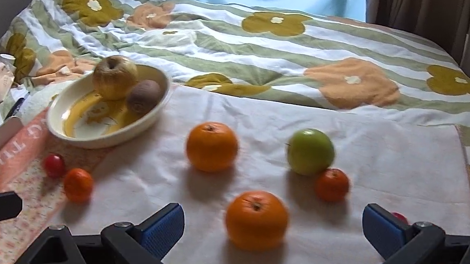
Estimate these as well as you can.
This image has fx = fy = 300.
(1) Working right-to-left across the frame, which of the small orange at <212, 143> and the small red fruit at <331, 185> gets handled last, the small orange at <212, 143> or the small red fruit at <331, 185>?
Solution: the small orange
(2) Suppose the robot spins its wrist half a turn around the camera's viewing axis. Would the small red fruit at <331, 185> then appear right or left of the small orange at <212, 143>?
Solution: left
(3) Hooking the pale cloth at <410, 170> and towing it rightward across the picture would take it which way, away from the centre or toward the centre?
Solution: away from the centre
